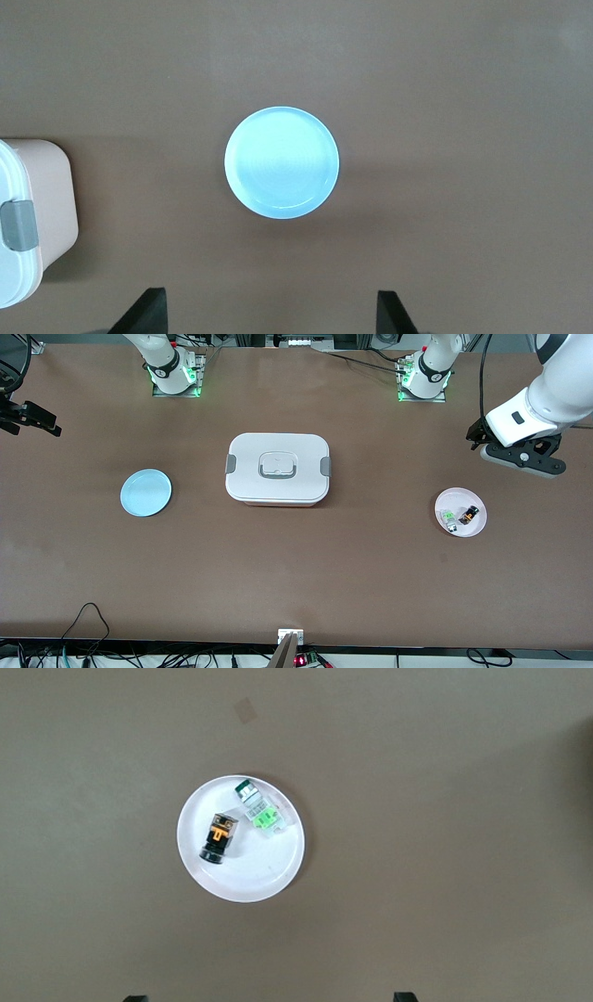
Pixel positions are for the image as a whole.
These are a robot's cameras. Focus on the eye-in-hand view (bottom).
Determine the physical width of the plate at pixel x=245, y=880. I need it in centimeters. A rough figure will do. Digits only.
=> 19
The switch at pixel x=218, y=837 is how far from the camera? I need it in centimeters. A rough figure will do. Digits only.
=> 57
